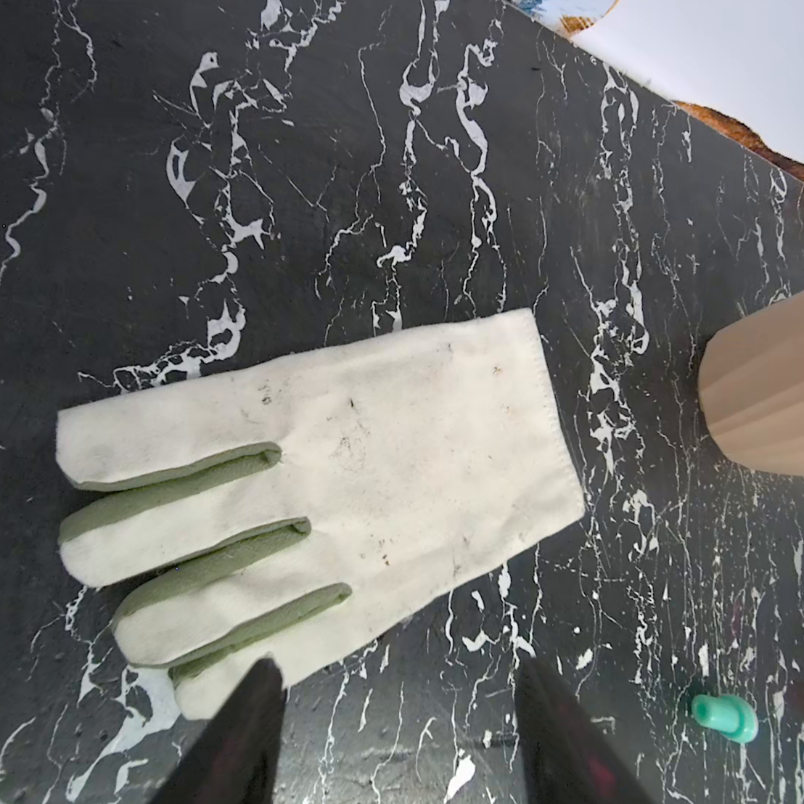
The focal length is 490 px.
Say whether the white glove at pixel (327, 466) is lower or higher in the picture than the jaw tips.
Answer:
higher
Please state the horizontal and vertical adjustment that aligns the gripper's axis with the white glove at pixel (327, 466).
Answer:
3.7 centimetres to the left and 4.1 centimetres down
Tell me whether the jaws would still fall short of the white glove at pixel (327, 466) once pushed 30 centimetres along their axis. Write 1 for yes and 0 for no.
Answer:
0
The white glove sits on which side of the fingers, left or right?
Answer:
left
